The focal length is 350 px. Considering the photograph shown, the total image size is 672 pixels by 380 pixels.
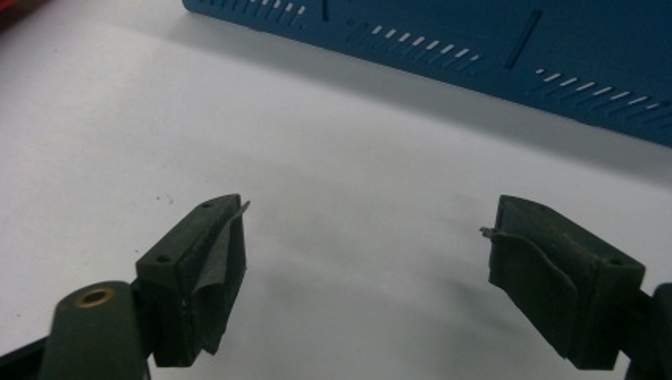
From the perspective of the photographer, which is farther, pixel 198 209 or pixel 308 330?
pixel 308 330

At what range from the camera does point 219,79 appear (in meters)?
0.163

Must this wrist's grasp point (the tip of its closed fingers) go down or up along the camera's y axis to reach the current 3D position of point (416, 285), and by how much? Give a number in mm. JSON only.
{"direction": "down", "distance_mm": 26}

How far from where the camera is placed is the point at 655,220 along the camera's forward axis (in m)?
0.131

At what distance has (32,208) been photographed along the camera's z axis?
0.127 meters

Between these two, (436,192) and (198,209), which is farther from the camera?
(436,192)

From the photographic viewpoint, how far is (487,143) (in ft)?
0.484

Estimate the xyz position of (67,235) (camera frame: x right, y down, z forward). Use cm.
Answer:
(-9.6, 1.6, 12.2)

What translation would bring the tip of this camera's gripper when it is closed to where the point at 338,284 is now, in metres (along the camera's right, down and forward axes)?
(-0.008, 0.025, 0.004)

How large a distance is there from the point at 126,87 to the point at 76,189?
55 mm

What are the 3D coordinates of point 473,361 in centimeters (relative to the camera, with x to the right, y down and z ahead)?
(4.2, 5.3, 10.5)

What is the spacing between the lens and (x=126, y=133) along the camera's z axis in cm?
14.6

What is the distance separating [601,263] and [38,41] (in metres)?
0.247

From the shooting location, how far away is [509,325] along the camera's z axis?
0.362ft

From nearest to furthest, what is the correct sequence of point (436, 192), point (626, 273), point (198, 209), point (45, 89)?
point (626, 273), point (198, 209), point (436, 192), point (45, 89)

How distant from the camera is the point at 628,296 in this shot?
0.061 meters

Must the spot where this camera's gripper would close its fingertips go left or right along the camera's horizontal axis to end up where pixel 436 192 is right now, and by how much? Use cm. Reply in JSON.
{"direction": "right", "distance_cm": 3.1}

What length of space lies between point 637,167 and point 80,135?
23.6 cm

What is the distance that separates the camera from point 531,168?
0.464 feet

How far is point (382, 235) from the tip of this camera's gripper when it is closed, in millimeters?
18

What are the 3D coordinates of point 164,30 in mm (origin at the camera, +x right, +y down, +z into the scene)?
(-91, -85, 182)

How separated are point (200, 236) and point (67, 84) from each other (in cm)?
14.6

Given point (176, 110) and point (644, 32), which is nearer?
point (644, 32)

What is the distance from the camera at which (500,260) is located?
0.087m

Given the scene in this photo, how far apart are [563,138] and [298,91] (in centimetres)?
12.0

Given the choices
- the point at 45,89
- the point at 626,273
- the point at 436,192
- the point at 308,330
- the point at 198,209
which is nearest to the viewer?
the point at 626,273

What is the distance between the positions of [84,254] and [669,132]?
23.2 centimetres
